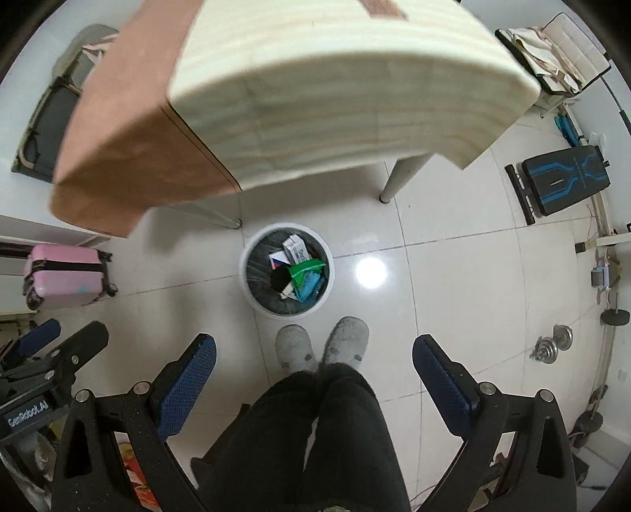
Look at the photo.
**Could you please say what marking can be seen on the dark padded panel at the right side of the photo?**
Bright blue angular lines

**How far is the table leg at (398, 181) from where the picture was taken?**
around 62.7 centimeters

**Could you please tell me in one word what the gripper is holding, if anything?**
Nothing

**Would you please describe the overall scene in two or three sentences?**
This is a wide-angle, downward view of an indoor room with a pale tiled floor, where a person in dark trousers and grey footwear stands in front of an open bin containing a few items. A table draped with a cream and brownish-pink cloth is at the top, and a pink suitcase is on the left. Exercise equipment, including a dumbbell, is on the right, and black gripper jaws with blue pads reach in from the bottom.

